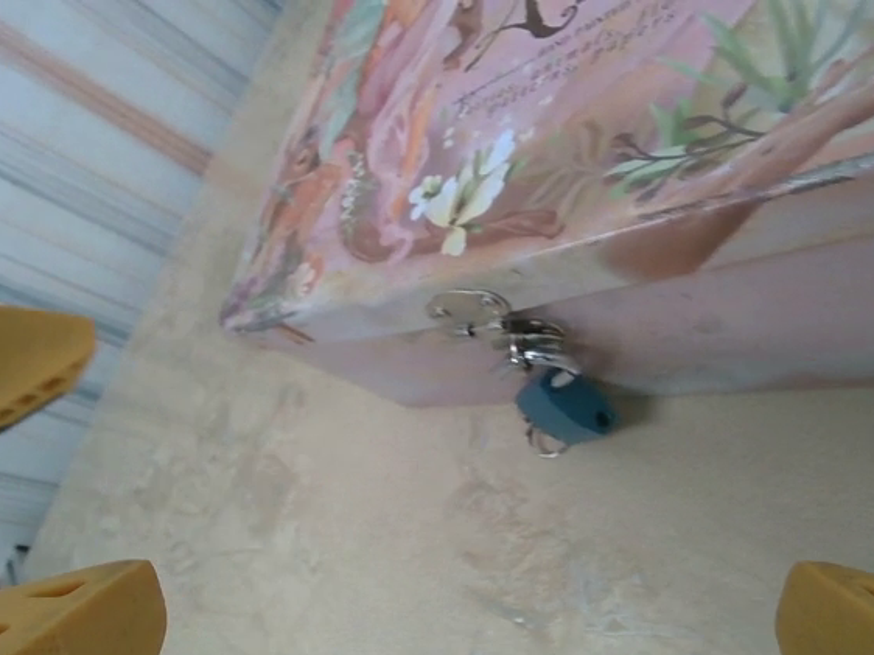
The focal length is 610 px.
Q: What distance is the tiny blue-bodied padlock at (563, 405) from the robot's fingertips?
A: Measured at the fingertips, my distance to the tiny blue-bodied padlock at (563, 405) is 8.5 cm.
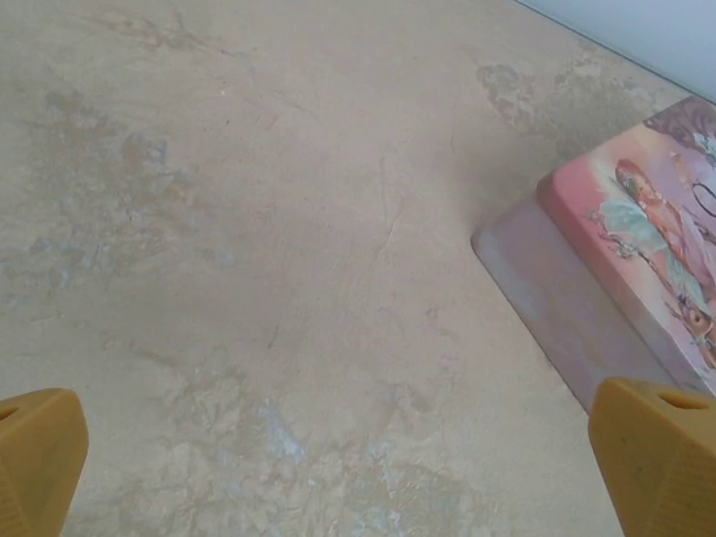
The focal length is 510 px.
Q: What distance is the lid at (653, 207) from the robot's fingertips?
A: Measured at the fingertips, my distance to the lid at (653, 207) is 30.9 cm.
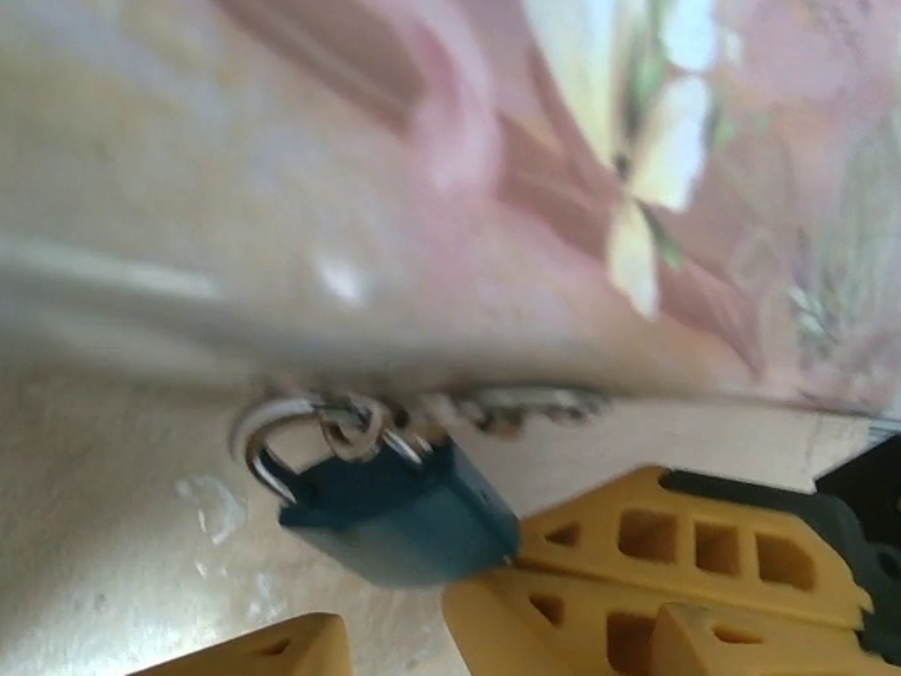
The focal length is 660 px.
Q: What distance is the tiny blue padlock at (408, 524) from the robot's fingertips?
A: Measured at the fingertips, my distance to the tiny blue padlock at (408, 524) is 2.4 cm.
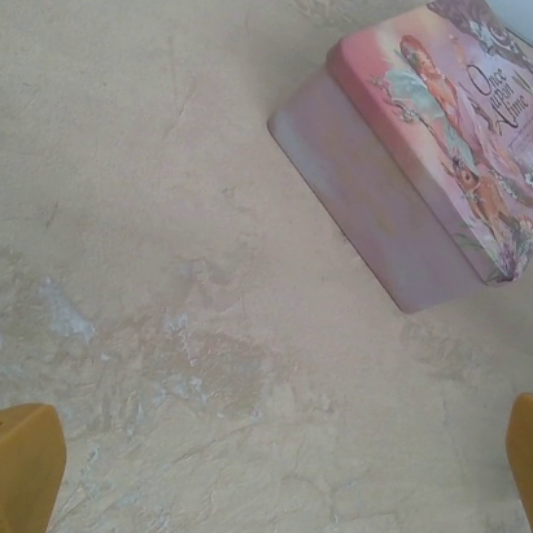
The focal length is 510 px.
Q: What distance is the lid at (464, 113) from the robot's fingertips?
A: Measured at the fingertips, my distance to the lid at (464, 113) is 30.5 cm.
